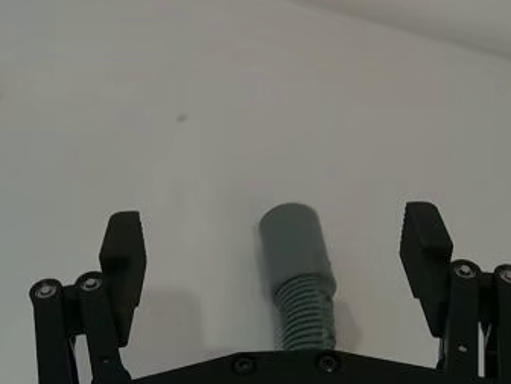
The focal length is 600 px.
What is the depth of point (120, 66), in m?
0.363
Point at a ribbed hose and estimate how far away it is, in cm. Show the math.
Location: (304, 304)
Endpoints: (281, 316), (332, 310)
Size in pixels = √((332 − 281)² + (316 − 310)²) = 51 px
Real size ≈ 2.0 cm
Depth = focal length × real size / size in pixels = 600 × 2.0 / 51 = 23.5 cm
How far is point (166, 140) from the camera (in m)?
0.321
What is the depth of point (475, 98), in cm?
37.0
